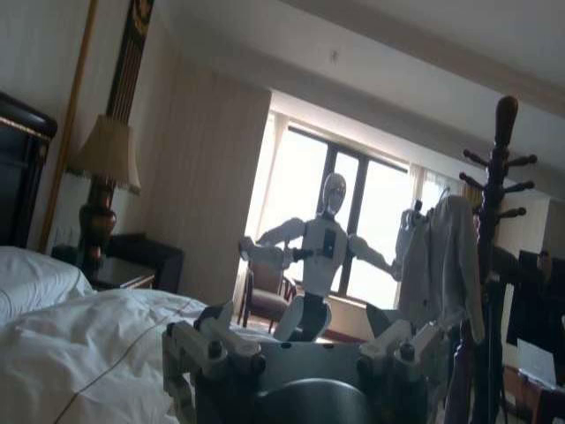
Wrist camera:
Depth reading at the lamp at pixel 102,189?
1.91 meters
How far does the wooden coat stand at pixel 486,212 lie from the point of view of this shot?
1.38 meters
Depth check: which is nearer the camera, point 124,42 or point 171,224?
Point 124,42
